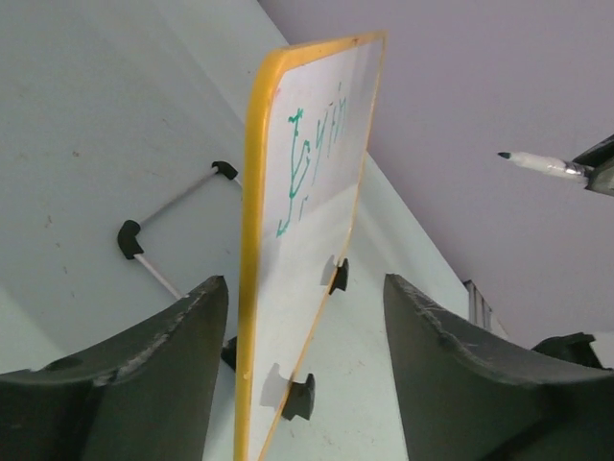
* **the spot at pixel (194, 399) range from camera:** 10.3 cm
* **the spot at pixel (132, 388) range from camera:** 6.8 cm
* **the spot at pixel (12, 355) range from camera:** 18.4 cm
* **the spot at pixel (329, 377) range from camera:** 34.4 cm
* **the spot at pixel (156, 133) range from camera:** 34.2 cm
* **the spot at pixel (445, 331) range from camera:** 9.0 cm
